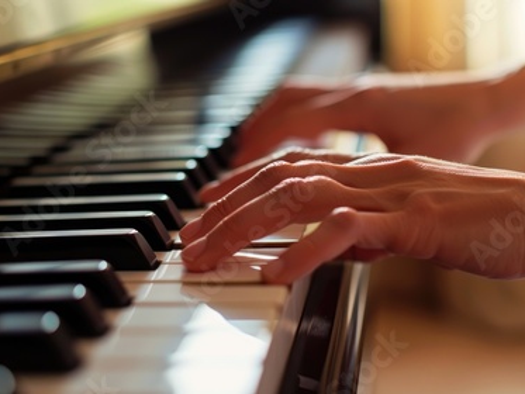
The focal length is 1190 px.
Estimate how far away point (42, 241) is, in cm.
43.0
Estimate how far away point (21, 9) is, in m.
0.517
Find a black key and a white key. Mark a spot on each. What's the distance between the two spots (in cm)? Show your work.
Black key: at (68, 223), depth ≈ 45.3 cm
White key: at (206, 293), depth ≈ 40.4 cm
Gap across the image ≈ 6.0 cm
Depth gap = 45.3 - 40.4 = 4.9 cm
Distance = √(gap across the image² + depth gap²) = √(6.0² + 4.9²) = 7.7 cm
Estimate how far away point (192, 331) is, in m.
0.376
